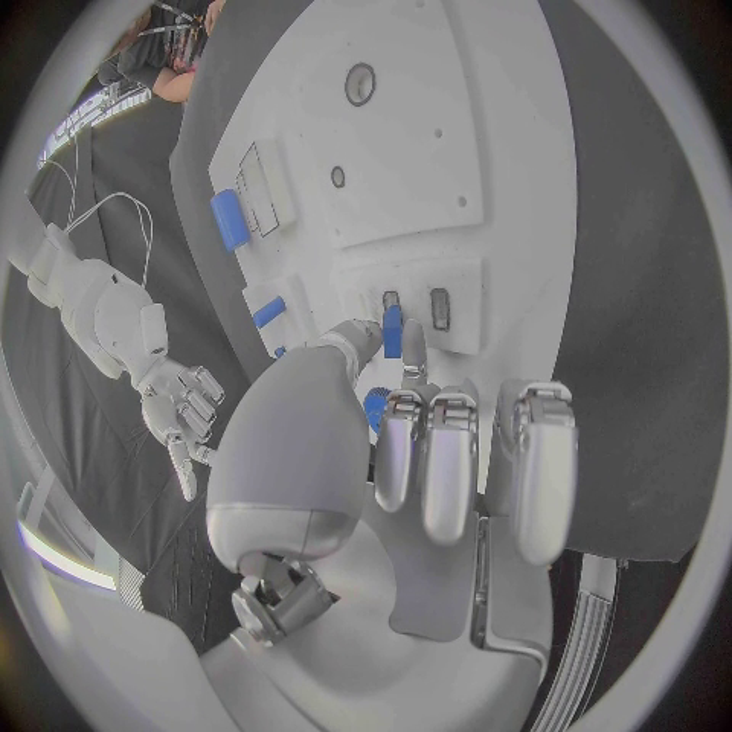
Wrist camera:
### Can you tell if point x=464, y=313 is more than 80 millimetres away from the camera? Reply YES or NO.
YES

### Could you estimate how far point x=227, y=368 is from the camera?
The depth is 1002 millimetres.

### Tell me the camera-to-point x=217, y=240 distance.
Point x=217, y=240 sits about 299 millimetres away.

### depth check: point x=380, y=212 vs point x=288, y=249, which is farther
It would be point x=288, y=249.

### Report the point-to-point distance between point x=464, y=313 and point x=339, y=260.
Around 107 millimetres.

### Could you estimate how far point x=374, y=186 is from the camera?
110 millimetres.

